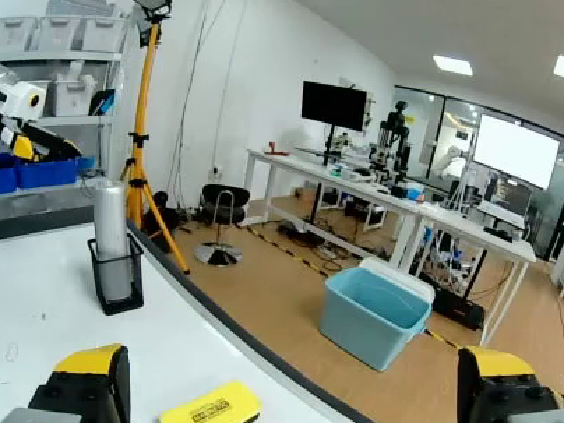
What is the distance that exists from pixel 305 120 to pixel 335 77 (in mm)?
919

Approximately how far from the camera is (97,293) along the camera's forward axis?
40.5 centimetres

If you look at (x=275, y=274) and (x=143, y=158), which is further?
(x=143, y=158)

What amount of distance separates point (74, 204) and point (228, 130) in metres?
1.813

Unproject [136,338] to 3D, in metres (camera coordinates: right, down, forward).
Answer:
(-0.208, 0.176, 0.351)

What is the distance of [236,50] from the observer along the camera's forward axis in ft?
9.006

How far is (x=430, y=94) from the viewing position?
16.299ft

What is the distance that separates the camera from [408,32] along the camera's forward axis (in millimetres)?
3213

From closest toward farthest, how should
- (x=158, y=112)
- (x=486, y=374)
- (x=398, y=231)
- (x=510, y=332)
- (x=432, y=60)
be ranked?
(x=486, y=374)
(x=510, y=332)
(x=158, y=112)
(x=398, y=231)
(x=432, y=60)

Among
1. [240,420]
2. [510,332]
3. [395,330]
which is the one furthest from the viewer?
[510,332]

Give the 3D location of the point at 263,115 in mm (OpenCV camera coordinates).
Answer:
(-225, -1124, 3308)

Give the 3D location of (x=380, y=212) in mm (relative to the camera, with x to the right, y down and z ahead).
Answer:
(1288, 12, 3714)

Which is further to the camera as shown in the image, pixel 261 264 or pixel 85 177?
pixel 261 264

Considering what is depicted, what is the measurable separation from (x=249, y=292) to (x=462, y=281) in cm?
192.6

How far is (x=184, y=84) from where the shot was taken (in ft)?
8.143

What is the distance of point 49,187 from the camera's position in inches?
54.99

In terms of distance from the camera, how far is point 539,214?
387.0 cm

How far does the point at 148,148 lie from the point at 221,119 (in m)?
0.841

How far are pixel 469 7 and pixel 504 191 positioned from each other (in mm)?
2004

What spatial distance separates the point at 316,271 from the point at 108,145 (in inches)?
73.95

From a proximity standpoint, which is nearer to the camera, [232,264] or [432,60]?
[232,264]

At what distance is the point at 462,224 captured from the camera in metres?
1.556

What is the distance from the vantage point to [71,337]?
12.20 inches
